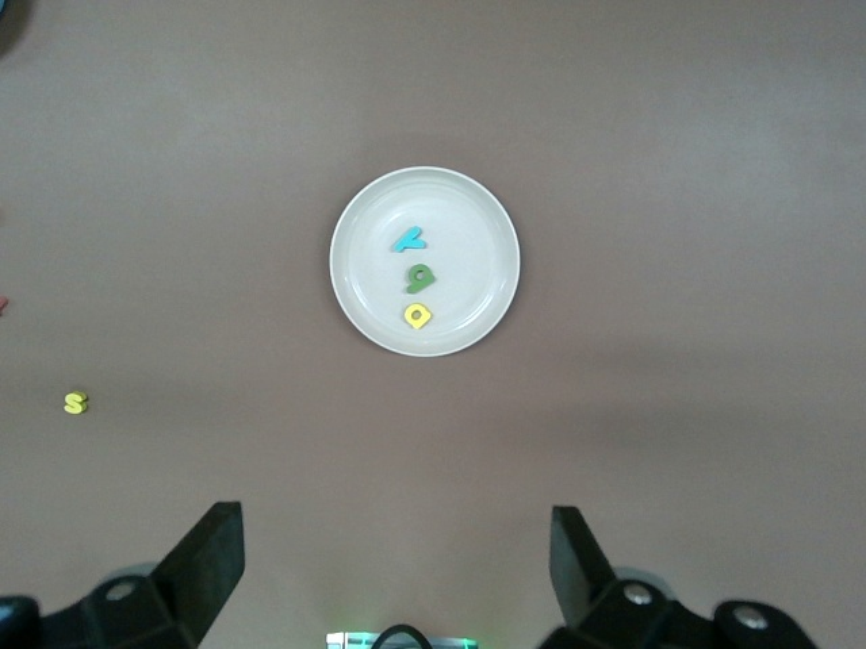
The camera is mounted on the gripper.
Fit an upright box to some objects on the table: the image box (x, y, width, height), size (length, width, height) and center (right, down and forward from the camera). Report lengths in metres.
white plate: [330, 166, 190, 191], [0.195, 0.192, 0.021], [-0.007, -0.064, 0.561] m

